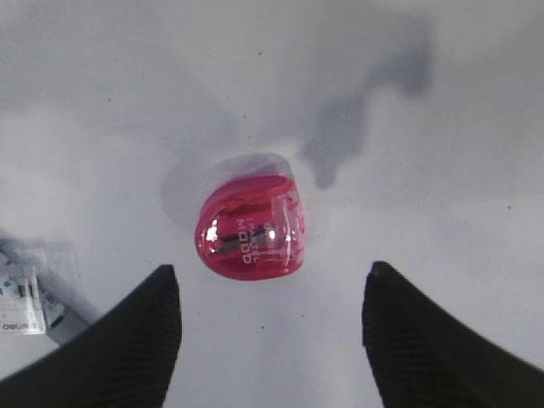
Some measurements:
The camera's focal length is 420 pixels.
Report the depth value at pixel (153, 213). From where the picture was taken, pixel (153, 213) is about 16.5 centimeters away.
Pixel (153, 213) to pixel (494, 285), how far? Straight-line distance, pixel (153, 213) to pixel (494, 285): 14.9 centimeters.
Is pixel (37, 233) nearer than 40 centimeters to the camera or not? yes
